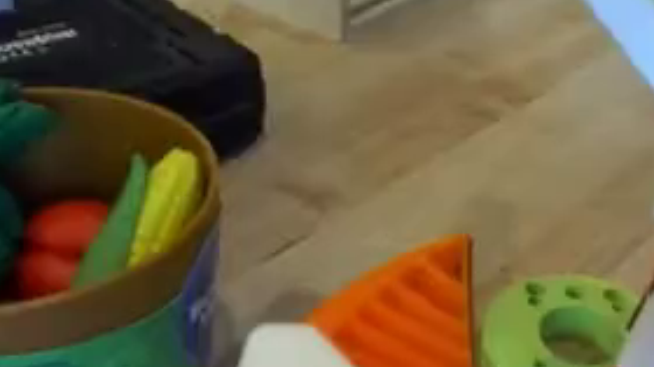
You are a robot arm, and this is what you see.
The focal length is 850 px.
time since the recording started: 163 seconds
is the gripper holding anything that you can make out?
not that i can clearly see
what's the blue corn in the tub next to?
the corn is yellow, not blue; it's next to its green husk
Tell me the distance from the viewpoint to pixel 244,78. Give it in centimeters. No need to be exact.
50 cm
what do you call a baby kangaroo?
a joey
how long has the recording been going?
163 seconds
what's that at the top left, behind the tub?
a black case or bag with white lettering
